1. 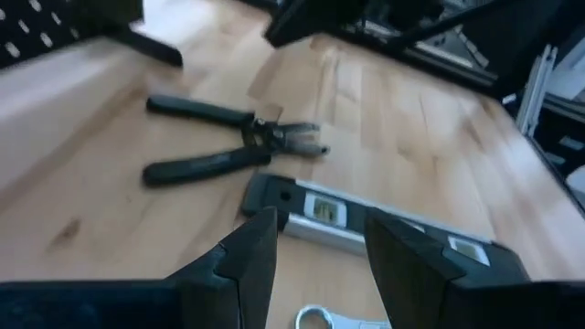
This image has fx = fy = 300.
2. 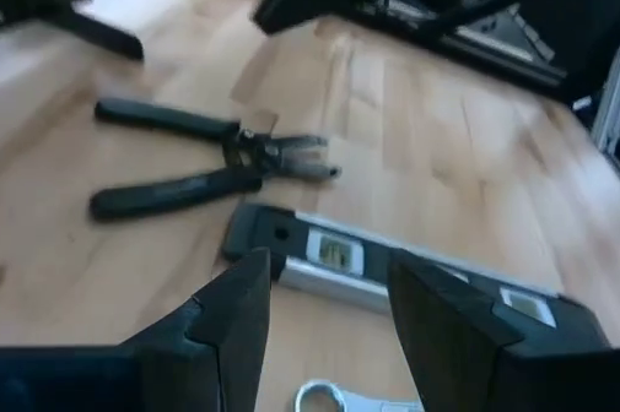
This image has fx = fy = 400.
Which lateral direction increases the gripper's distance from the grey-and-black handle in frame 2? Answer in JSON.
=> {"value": "right"}
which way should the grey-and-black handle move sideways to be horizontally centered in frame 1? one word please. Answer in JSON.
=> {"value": "right"}
